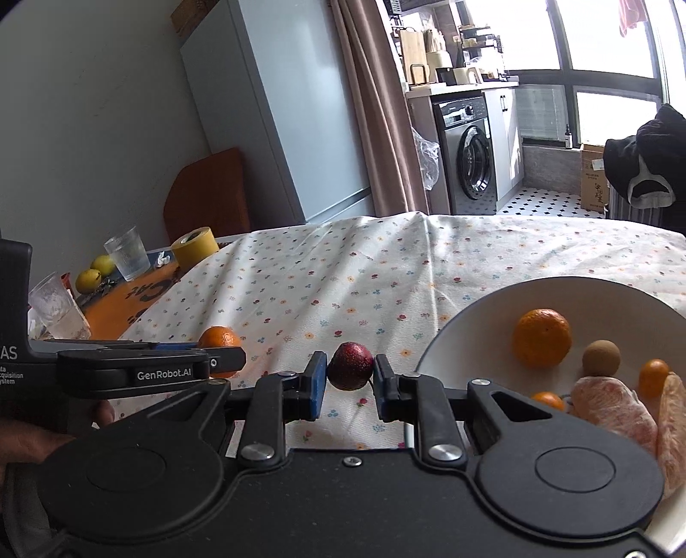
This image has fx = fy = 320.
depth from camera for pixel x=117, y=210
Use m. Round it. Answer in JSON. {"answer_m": 0.99}
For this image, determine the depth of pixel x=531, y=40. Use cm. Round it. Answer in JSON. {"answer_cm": 166}
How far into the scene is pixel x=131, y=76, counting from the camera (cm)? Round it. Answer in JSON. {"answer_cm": 85}
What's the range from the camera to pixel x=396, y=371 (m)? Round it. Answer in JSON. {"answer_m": 0.22}
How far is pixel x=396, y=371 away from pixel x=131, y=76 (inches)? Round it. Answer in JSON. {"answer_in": 56}
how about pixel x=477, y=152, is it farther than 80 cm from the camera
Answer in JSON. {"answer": true}
